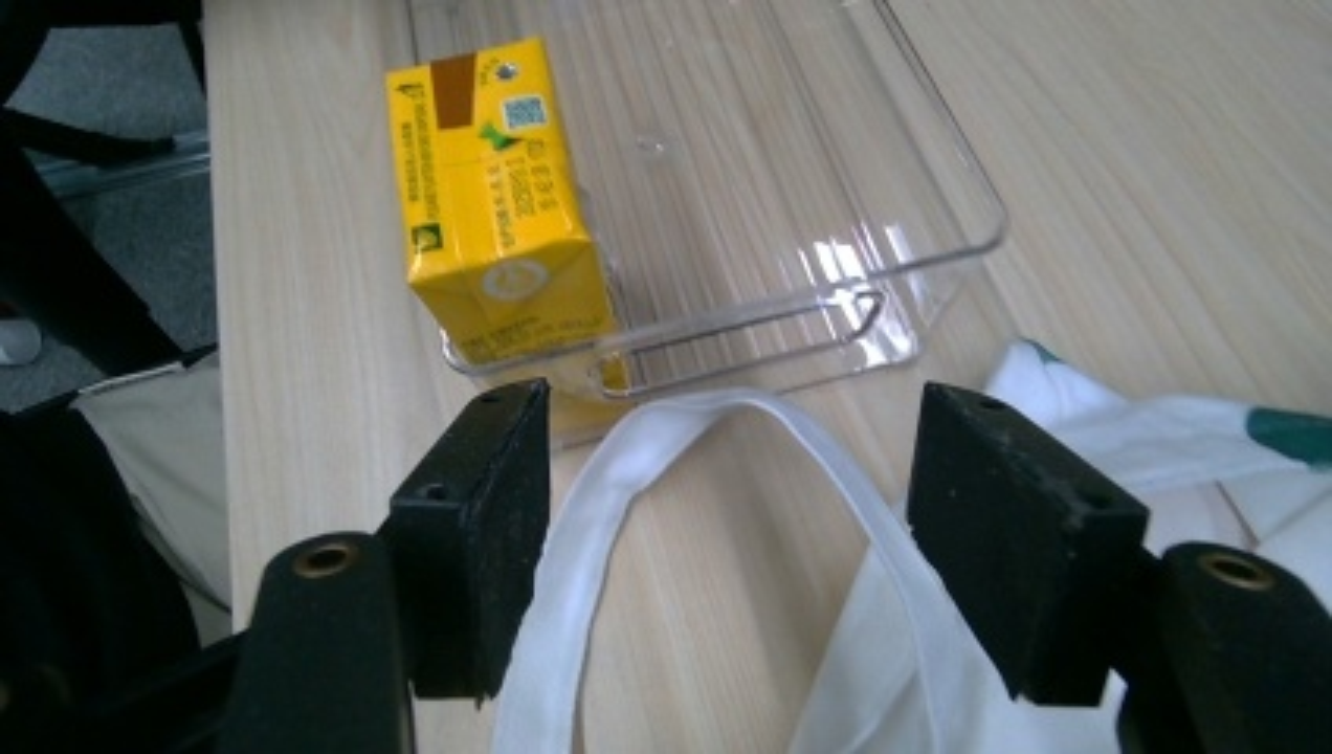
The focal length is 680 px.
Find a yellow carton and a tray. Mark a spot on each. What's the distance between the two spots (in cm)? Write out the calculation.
Yellow carton: pixel (507, 281), depth ≈ 15.1 cm
Tray: pixel (793, 208), depth ≈ 28.1 cm
Offset across the image ≈ 10.0 cm
Depth offset = 28.1 − 15.1 = 13.0 cm
Straight-line distance = √(offset across the image² + depth offset²) = √(10.0² + 13.0²) = 16.4 cm
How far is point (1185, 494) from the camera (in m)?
0.213
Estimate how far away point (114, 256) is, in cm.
108.5
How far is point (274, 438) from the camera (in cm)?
25.3
